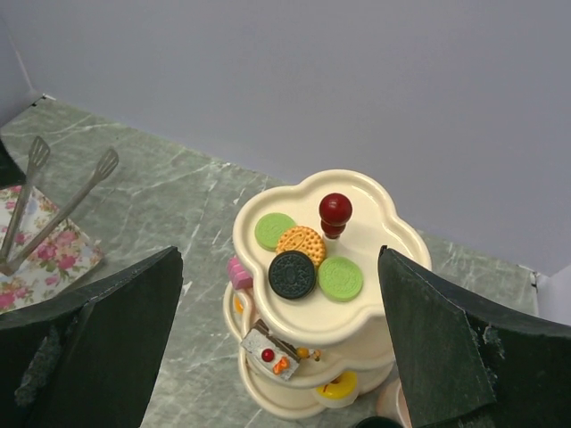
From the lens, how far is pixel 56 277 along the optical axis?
54.7cm

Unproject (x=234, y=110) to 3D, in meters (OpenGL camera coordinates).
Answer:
(-0.109, 0.190, -0.658)

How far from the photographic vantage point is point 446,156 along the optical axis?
585 millimetres

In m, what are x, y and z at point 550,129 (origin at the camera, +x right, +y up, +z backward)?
(0.369, 0.117, -0.496)

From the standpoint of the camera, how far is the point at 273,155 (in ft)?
2.32

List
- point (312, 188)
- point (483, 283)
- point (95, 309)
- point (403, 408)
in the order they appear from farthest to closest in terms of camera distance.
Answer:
point (483, 283)
point (403, 408)
point (312, 188)
point (95, 309)

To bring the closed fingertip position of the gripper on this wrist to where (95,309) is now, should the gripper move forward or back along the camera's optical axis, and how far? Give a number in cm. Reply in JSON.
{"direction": "back", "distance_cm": 6.5}

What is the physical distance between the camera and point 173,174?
709 millimetres

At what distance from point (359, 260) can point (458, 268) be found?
40.7cm

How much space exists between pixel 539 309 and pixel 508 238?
0.14 metres

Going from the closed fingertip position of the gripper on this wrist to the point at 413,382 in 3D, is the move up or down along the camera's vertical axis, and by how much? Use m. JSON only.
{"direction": "down", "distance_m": 0.033}

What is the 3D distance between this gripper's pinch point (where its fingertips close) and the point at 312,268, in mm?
183

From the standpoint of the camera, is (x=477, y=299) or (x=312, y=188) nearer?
(x=477, y=299)

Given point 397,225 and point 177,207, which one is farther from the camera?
point 177,207

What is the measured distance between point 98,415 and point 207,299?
19.56 inches

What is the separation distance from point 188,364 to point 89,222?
31.0 cm

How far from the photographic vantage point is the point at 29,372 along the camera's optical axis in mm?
64

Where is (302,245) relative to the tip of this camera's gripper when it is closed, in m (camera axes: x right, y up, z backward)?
(0.016, -0.015, -0.196)

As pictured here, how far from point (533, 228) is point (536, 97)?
265 mm

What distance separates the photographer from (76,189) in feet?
2.14

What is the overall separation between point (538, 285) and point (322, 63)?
0.59 meters

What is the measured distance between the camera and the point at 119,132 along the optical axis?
756 millimetres

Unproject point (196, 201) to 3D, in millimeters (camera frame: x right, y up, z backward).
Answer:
(-184, 18, -678)

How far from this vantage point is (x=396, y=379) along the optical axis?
0.48m

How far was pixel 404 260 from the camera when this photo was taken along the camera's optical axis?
0.12 metres

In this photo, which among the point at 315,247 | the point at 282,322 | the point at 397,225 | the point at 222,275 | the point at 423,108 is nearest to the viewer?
the point at 282,322

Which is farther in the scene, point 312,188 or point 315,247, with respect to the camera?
point 312,188
